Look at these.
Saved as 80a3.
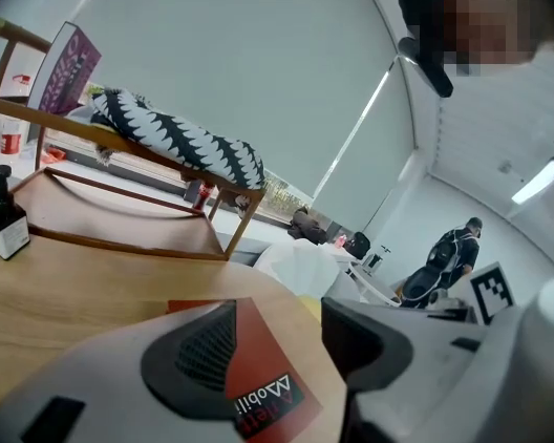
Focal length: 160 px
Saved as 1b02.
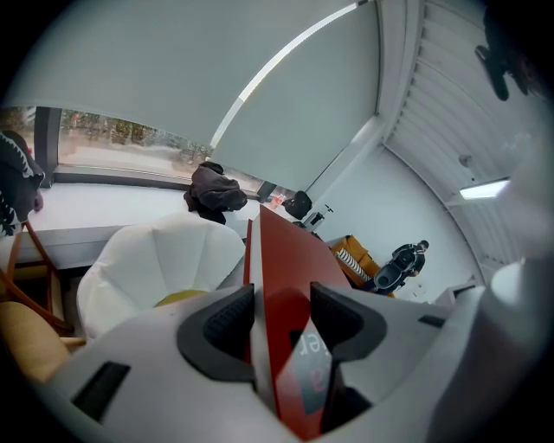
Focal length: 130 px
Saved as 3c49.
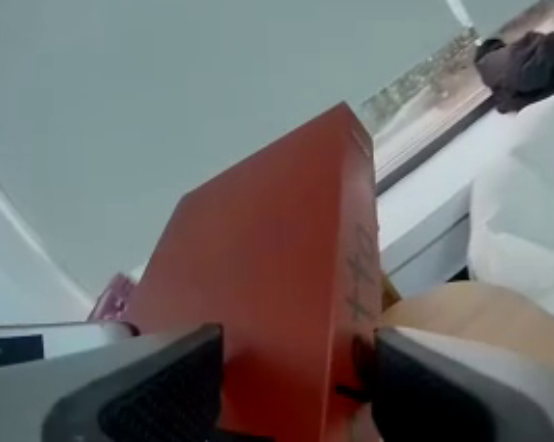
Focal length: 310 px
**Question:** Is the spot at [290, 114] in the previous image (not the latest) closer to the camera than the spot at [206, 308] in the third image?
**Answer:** No

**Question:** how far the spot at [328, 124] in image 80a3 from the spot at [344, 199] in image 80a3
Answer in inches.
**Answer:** 33 inches

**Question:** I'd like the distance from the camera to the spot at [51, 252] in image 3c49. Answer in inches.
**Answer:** 43 inches

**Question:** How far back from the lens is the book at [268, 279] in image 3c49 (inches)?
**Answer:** 5 inches

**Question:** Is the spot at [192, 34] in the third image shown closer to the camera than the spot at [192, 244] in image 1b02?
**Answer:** No

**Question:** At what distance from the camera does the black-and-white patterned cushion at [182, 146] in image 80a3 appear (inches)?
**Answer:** 8 inches

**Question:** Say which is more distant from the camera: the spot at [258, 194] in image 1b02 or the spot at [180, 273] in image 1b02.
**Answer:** The spot at [258, 194] in image 1b02

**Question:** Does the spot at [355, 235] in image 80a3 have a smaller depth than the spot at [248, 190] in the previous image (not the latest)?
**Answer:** No

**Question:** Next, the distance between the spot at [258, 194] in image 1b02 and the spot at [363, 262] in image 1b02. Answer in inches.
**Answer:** 99 inches

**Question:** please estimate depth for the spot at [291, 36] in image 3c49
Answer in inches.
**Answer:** 35 inches

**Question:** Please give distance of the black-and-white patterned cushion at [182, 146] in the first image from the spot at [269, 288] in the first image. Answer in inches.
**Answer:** 16 inches

